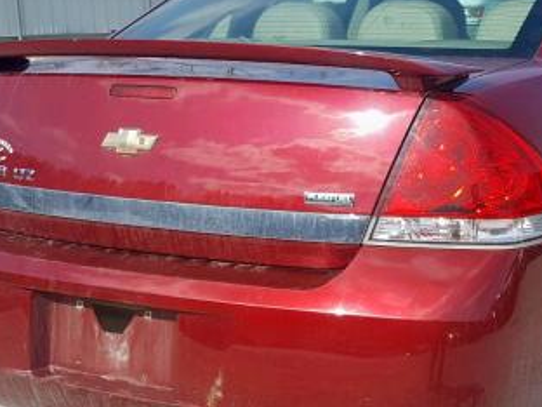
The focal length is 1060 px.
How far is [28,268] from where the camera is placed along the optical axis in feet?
8.36

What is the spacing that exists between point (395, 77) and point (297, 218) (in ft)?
1.20

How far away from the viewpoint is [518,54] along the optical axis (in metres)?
2.61

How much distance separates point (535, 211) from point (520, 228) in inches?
2.4

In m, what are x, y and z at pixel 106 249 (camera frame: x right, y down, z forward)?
(-0.38, 0.11, 2.52)

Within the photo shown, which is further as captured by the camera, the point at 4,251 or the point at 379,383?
the point at 4,251

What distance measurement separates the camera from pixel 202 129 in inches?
93.3

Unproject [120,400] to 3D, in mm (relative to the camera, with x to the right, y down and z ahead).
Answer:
(-337, 446, 2446)

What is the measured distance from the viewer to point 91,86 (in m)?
2.56

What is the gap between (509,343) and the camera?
85.1 inches

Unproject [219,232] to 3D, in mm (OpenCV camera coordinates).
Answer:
(-111, 63, 2341)

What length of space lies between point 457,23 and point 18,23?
17.9 metres

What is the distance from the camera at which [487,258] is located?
84.5 inches

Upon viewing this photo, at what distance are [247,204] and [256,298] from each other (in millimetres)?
204

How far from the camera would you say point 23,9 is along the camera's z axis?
785 inches

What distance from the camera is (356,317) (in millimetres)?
2161

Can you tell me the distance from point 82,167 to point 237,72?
17.1 inches

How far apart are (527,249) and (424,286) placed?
0.24m

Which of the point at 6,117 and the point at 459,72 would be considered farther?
the point at 6,117

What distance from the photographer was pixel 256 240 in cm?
231
